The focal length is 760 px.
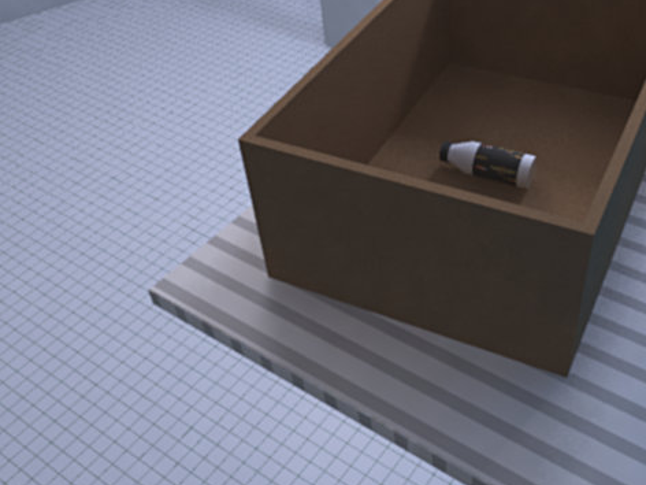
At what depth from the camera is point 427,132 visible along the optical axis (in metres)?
1.20

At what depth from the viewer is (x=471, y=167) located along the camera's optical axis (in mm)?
1083

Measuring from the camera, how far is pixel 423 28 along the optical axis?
120.0 cm

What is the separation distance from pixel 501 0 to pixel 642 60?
0.25 meters

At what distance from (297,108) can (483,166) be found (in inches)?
11.94

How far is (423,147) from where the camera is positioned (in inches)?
46.17

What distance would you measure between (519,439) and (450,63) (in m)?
0.77

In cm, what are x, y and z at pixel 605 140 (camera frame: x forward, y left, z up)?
(113.9, -43.7, 15.8)

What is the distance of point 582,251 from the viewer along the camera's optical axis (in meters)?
0.71

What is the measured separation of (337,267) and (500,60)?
588mm

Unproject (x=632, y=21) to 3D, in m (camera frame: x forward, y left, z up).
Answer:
(1.128, -0.477, 0.341)

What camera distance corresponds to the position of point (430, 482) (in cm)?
166.3

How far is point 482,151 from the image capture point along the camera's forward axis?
3.524 feet

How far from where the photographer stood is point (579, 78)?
1237mm

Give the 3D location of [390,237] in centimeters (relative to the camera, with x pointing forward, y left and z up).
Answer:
(83.3, -7.5, 0.5)

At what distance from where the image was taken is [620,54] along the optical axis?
1172 millimetres
